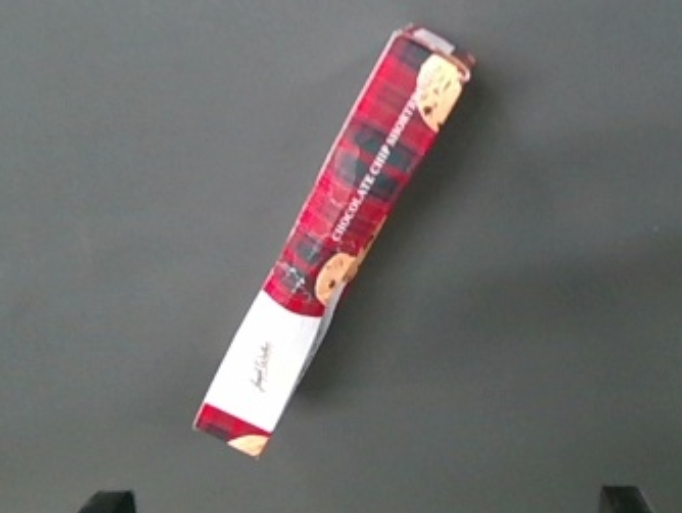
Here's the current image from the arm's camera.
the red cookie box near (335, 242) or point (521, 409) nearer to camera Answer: red cookie box near (335, 242)
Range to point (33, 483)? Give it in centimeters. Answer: 56.1
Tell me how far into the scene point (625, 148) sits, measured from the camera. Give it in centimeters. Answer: 43.8
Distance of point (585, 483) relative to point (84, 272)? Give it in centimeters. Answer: 34.7
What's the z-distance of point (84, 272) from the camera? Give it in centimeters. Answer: 50.4
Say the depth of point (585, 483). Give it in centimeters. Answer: 51.2
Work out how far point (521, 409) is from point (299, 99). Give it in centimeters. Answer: 23.8
